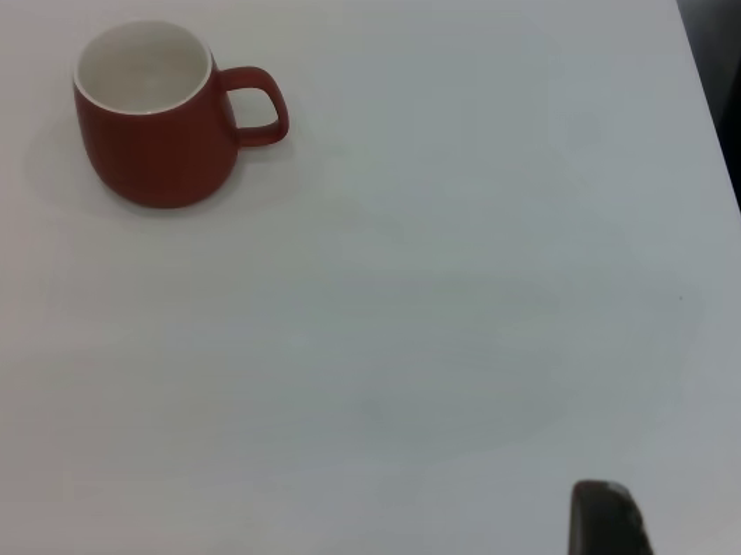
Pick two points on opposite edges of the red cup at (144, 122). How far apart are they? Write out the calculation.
Actual size ≈ 9.5 cm
Edges: (92, 163), (216, 67)
Apparent size = sqrt((216 - 92)^2 + (163 - 67)^2) = 157 px
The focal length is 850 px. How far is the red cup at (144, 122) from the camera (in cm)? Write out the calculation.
Depth = focal length * actual size / apparent size = 850 * 9.5 / 157 = 51.4 cm
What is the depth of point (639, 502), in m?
0.483
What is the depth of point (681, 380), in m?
0.524
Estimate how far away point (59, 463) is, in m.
0.467
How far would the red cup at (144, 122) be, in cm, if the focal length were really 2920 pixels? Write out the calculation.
Depth = focal length * actual size / apparent size = 2920 * 9.5 / 157 = 176.7 cm
